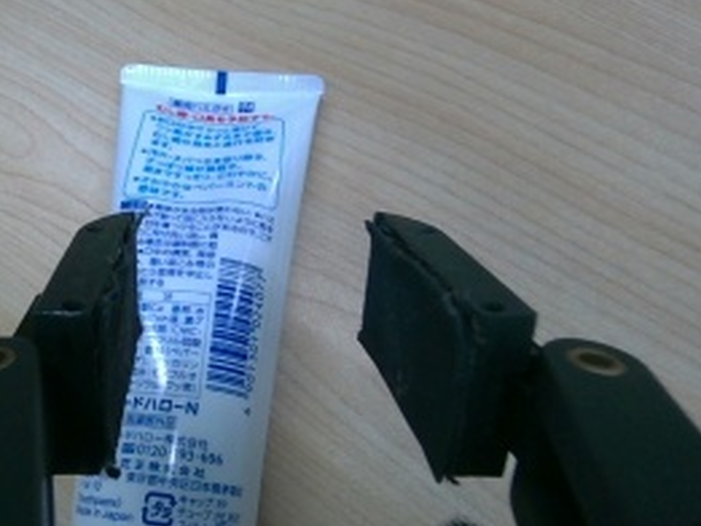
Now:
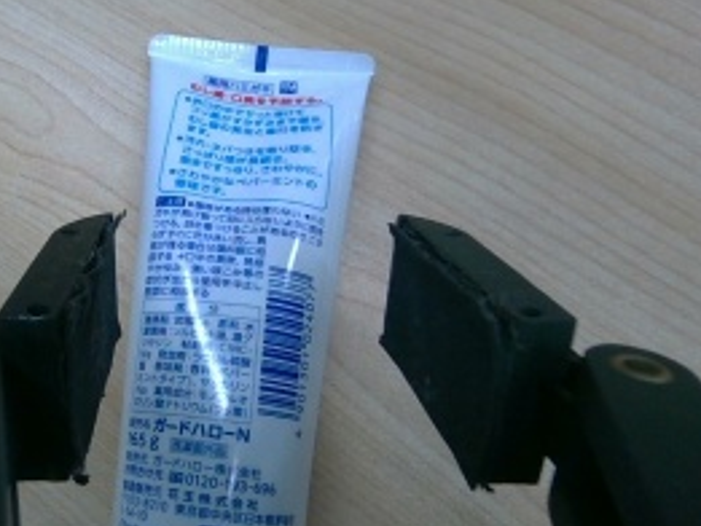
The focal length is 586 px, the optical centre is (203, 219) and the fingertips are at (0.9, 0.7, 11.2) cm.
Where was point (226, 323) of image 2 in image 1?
[179, 308]
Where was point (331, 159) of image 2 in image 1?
[281, 166]
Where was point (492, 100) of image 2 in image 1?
[435, 114]
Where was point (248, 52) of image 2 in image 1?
[209, 77]
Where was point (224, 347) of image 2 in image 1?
[176, 329]
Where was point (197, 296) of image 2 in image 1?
[153, 285]
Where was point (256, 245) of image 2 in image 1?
[209, 240]
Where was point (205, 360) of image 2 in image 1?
[158, 342]
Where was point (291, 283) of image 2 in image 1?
[240, 272]
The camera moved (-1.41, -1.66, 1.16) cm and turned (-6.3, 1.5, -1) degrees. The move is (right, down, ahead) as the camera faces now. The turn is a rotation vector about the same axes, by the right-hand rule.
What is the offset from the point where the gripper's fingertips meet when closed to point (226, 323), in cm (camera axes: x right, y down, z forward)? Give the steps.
In image 1: (179, 308)
Lens distortion: small
Without the rotation = (179, 308) rotated by (6.3, -1.5, 1) degrees = (163, 242)
Shift in y = 242 - 323 = -81 px
Pixels from centre = 242 - 219 = 23 px
Depth = (focal length * move down - pixels from centre * move ahead) / shift = (586 * (-1.66) - 23 * 1.16) / (-81) = (-972.76 - 26.68) / (-81) = -999.44 / (-81) = 12.3 cm
Right of the camera = (x - centre x) * depth / focal length = (226 - 203) * 12.3 / 586 = 0.5 cm
Down from the camera = (y - centre y) * depth / focal length = (323 - 219) * 12.3 / 586 = 2.2 cm
Offset = (right, down, depth) - fingertips = (0.5, 2.2, 12.3) - (0.9, 0.7, 11.2) = (-0.4, 1.5, 1.1) cm
Between the fingers? maybe
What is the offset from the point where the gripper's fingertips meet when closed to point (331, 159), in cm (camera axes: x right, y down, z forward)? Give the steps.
In image 1: (281, 166)
Lens distortion: small
Without the rotation = (281, 166) rotated by (6.3, -1.5, 1) degrees = (268, 102)
Shift in x = 268 - 331 = -63 px
Pixels from centre = 268 - 203 = 65 px
Depth = (focal length * move right - pixels from centre * move ahead) / shift = (586 * (-1.41) - 65 * 1.16) / (-63) = (-826.26 - 75.4) / (-63) = -901.66 / (-63) = 14.3 cm
Right of the camera = (x - centre x) * depth / focal length = (331 - 203) * 14.3 / 586 = 3.1 cm
Down from the camera = (y - centre y) * depth / focal length = (159 - 219) * 14.3 / 586 = -1.5 cm
Offset = (right, down, depth) - fingertips = (3.1, -1.5, 14.3) - (0.9, 0.7, 11.2) = (2.2, -2.2, 3.1) cm
Between the fingers? no
